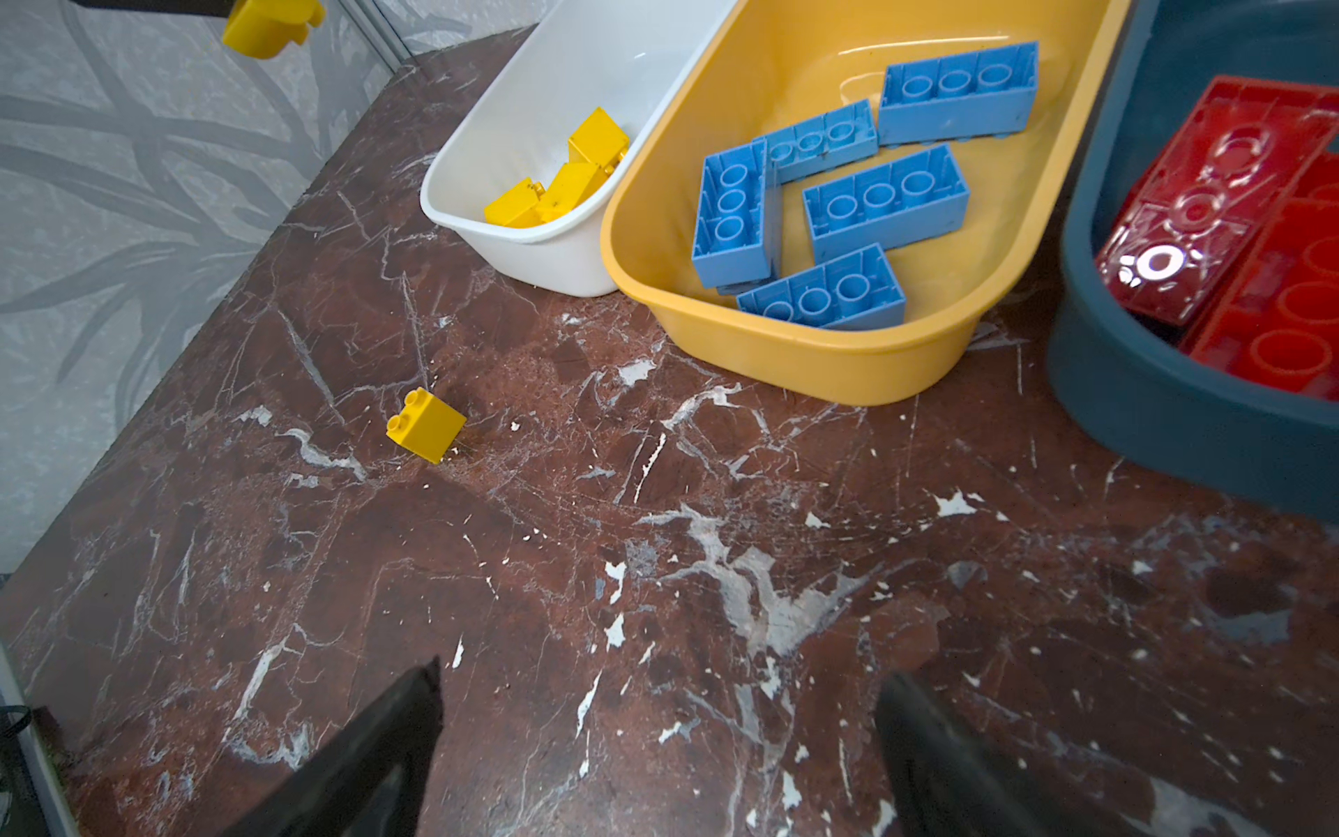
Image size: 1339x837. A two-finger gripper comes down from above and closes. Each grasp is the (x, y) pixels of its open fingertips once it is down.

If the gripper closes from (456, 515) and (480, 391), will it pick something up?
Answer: No

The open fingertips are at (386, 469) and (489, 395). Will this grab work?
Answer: Yes

